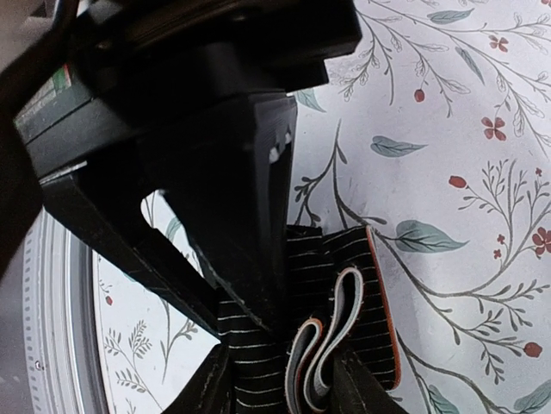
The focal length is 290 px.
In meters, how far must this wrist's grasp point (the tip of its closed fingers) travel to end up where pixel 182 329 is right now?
0.08

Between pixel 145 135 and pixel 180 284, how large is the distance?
0.04 metres

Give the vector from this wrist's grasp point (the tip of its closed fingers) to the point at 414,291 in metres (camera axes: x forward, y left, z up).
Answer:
(0.016, -0.056, 0.016)

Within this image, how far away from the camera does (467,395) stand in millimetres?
86

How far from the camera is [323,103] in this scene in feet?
0.50

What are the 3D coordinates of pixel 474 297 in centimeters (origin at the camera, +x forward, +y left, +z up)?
(9.8, -8.2, -3.8)

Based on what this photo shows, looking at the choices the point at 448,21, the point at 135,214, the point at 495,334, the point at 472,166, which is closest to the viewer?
the point at 135,214

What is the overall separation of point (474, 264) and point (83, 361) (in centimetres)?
27.9

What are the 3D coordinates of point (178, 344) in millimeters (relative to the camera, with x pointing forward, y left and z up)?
(146, 55, -78)

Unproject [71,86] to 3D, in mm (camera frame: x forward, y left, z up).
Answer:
(42, 38, 22)

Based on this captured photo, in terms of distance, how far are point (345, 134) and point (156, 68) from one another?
0.12 meters

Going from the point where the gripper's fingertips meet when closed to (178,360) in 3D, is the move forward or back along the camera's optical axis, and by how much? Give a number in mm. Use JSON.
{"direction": "forward", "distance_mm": 50}

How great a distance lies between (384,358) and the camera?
0.09m

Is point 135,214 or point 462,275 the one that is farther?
point 462,275

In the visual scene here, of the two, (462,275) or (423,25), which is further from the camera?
(423,25)

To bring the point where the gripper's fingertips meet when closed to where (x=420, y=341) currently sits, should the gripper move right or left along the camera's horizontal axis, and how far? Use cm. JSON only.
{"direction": "right", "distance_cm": 5.8}

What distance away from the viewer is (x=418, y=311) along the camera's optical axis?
0.349 ft

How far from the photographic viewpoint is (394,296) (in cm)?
11.2

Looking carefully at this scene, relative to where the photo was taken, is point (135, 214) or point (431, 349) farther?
point (431, 349)

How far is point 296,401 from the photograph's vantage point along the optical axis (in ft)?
0.24

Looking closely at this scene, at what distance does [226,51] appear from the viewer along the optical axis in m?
0.04

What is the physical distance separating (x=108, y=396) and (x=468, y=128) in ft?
1.00

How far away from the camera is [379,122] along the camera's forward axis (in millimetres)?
137

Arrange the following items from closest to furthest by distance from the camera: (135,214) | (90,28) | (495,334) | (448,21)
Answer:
(90,28), (135,214), (495,334), (448,21)

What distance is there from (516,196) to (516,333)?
0.06 meters

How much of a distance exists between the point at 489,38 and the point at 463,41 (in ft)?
0.06

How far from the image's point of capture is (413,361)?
0.10 metres
